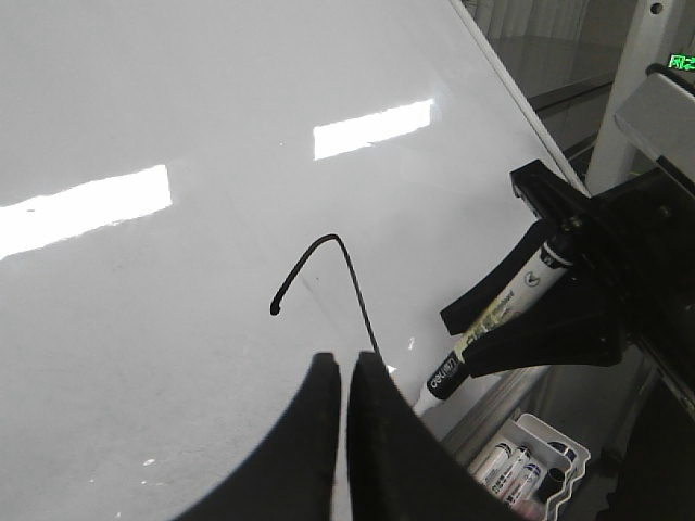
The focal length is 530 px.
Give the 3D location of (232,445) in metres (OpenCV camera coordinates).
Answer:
(-0.052, 0.093, 0.243)

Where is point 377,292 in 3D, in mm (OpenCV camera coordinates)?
(18, 33, 326)

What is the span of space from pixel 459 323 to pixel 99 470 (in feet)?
0.60

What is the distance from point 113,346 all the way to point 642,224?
0.24m

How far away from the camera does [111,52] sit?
0.930 feet

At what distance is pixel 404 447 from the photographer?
0.249 feet

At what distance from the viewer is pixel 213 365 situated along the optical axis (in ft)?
0.82

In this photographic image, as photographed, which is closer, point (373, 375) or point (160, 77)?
point (373, 375)

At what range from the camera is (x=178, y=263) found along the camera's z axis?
259 mm

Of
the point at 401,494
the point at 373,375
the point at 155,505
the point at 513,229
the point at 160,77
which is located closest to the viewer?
the point at 401,494

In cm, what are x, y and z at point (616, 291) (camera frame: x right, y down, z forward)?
(12.5, 2.5, 25.2)

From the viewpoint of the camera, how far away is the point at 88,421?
213 mm

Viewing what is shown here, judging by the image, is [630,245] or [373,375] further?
[630,245]

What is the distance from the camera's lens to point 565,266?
0.26 m

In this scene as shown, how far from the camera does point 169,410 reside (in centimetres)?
23.2

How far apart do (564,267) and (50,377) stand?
0.757ft

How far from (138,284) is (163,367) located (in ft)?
0.13

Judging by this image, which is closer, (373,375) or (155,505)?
(373,375)

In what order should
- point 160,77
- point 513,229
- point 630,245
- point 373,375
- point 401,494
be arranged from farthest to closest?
1. point 513,229
2. point 160,77
3. point 630,245
4. point 373,375
5. point 401,494

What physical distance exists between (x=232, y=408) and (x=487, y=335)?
128mm

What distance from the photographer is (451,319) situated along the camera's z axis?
294 mm

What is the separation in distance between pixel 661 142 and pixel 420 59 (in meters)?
0.27

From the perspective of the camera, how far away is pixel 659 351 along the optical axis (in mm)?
242
